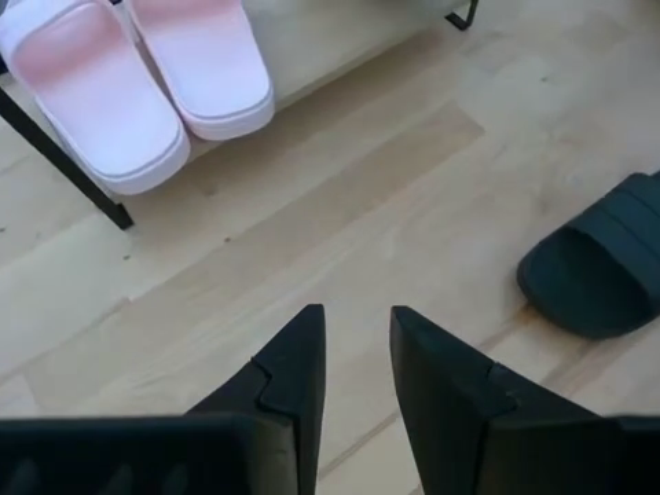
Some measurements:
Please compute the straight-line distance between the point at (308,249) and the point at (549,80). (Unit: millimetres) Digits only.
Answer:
303
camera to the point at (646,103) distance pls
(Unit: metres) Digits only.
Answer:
0.442
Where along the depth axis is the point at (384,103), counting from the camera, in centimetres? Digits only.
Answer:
43.6
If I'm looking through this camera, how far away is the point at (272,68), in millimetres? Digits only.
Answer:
394
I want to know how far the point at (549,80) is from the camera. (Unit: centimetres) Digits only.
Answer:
45.1
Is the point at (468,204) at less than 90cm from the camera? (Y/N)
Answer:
Y
